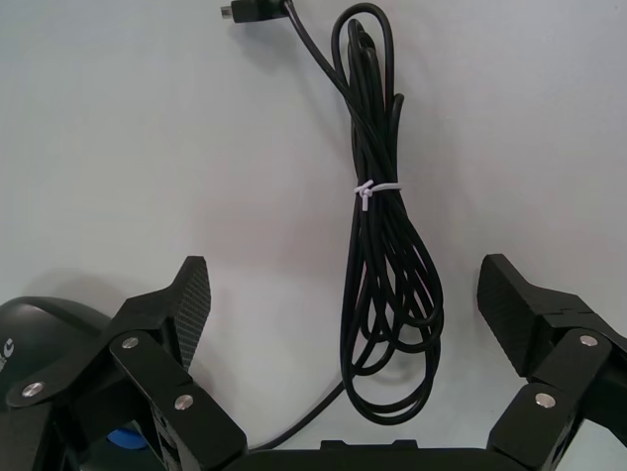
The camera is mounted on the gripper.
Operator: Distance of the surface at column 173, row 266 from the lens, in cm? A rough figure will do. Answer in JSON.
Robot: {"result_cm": 21}
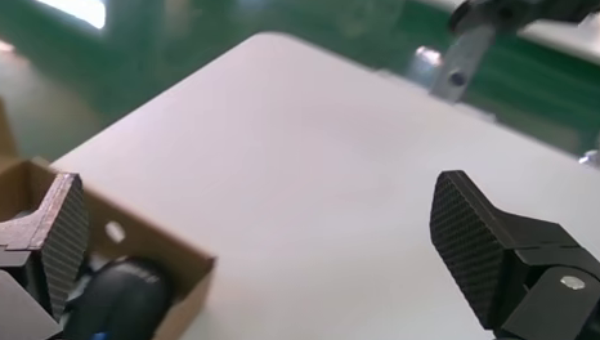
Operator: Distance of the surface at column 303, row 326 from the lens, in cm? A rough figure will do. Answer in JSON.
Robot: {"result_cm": 45}
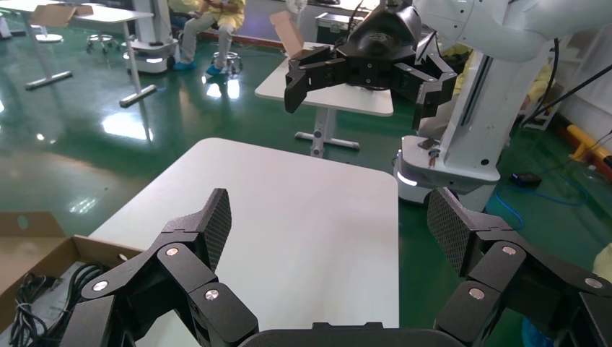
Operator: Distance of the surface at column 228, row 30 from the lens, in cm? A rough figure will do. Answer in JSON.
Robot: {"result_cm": 363}
